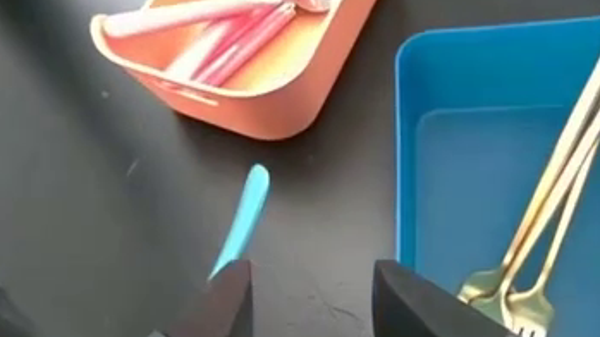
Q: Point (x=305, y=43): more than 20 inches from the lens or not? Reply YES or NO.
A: NO.
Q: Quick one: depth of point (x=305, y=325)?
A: Approximately 12.4 inches.
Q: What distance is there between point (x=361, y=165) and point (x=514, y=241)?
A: Approximately 4.1 inches.
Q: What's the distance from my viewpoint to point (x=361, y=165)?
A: Approximately 14.0 inches.
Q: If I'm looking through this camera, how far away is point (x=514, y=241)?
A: Approximately 11.4 inches.
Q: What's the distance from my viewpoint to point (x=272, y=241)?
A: Approximately 13.5 inches.
